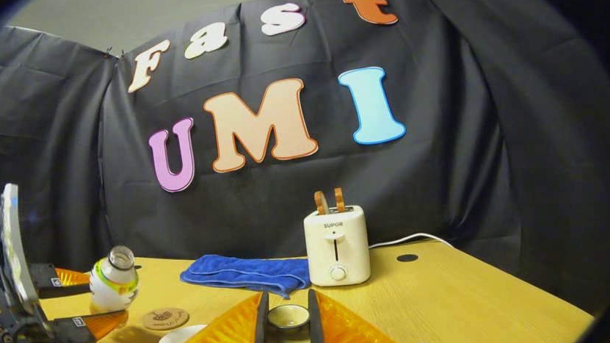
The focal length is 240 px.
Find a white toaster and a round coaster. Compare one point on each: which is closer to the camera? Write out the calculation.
White toaster: pixel (336, 244), depth ≈ 42.8 cm
Round coaster: pixel (165, 319), depth ≈ 31.7 cm
Compare the depths: 31.7 < 42.8
Answer: round coaster
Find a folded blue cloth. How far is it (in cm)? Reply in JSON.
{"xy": [247, 272], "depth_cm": 51.1}
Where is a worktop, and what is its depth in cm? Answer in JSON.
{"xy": [465, 318], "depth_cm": 20.7}
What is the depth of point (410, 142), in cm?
62.8
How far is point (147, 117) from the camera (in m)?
0.956
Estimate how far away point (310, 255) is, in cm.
45.8
